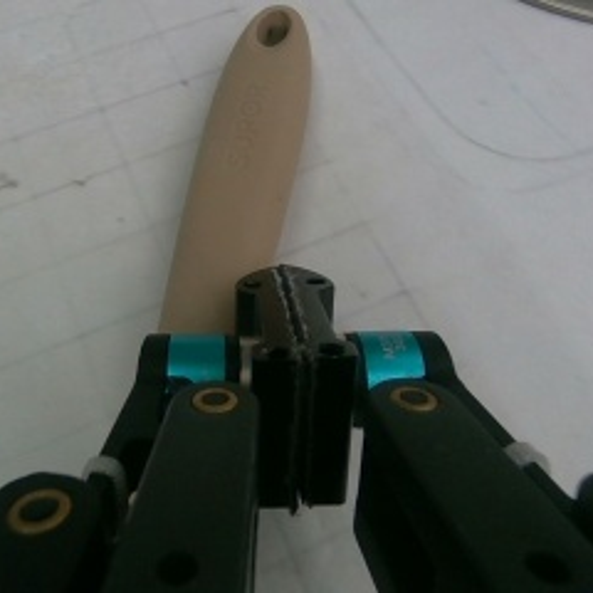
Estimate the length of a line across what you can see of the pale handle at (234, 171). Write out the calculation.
Actual span ≈ 1.9 cm
Edge pixels: (195, 162), (289, 185)
Apparent span = √((289 - 195)² + (185 - 162)²) = 97 px
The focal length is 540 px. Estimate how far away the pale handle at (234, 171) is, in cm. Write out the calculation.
Depth = focal length · actual span / apparent span = 540 · 1.9 / 97 = 10.6 cm
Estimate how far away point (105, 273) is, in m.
0.125
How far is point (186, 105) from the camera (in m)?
0.143
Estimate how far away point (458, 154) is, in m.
0.136
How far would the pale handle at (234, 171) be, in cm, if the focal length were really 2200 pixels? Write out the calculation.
Depth = focal length · actual span / apparent span = 2200 · 1.9 / 97 = 43.1 cm
